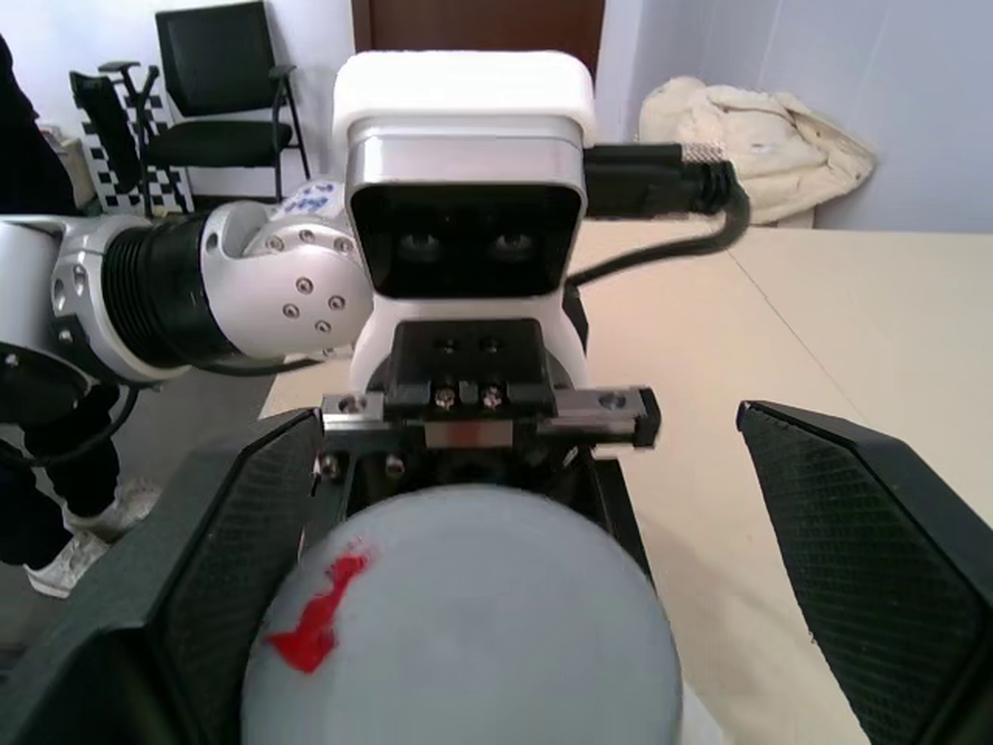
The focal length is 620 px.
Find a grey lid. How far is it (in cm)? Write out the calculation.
Pixel: (498, 621)
Endpoints: (266, 615), (663, 615)
Span in the image = 663 − 266 = 397 px
True span ≈ 4.6 cm
Depth = focal length × true span / span in the image = 620 × 4.6 / 397 = 7.2 cm
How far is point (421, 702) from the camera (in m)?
0.063
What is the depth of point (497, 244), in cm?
12.0
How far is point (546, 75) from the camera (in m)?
0.108
